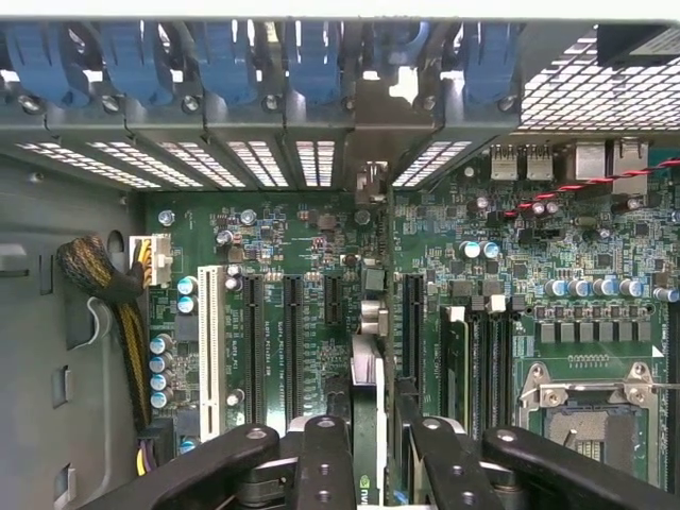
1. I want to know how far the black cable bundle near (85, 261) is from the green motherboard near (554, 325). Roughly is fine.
0.22 m
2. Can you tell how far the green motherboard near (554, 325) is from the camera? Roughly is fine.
0.22 m
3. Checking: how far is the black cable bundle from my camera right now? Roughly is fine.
0.15 m
